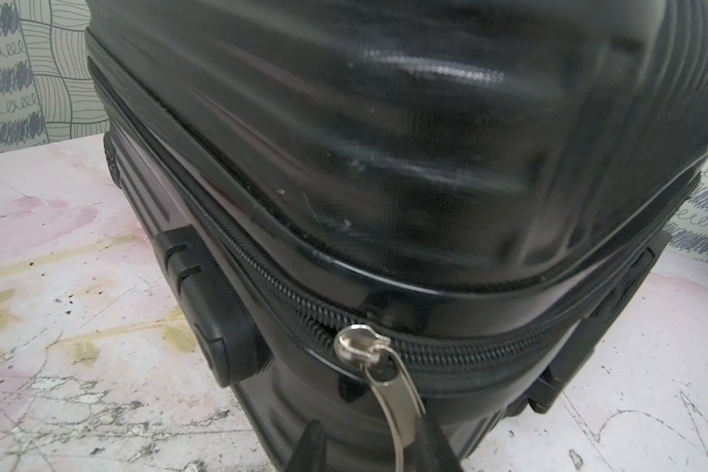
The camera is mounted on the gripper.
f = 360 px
[request] Is the zipper at pixel (x=269, y=291) on the gripper's right or left side? Reply in plain English.
[reply] The zipper at pixel (x=269, y=291)? left.
[request] How far is the zipper at pixel (x=269, y=291) from where the picture was taken? Reply in plain English.
[reply] The depth is 0.110 meters.
